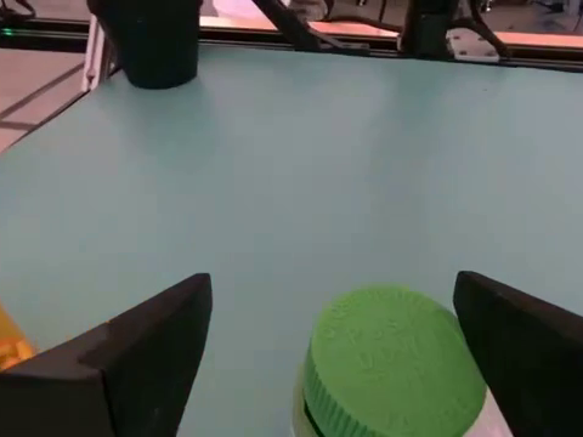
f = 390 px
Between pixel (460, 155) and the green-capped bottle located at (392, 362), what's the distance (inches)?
~10.8 in

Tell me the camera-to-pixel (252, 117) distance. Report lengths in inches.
~15.0 in

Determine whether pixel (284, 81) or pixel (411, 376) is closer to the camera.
pixel (411, 376)

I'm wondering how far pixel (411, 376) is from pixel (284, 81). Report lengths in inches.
~15.5 in

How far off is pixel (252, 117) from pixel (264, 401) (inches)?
~10.6 in

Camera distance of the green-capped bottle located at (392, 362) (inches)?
~3.7 in

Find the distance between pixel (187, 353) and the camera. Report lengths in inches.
~3.5 in

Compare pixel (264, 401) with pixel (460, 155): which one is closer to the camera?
pixel (264, 401)

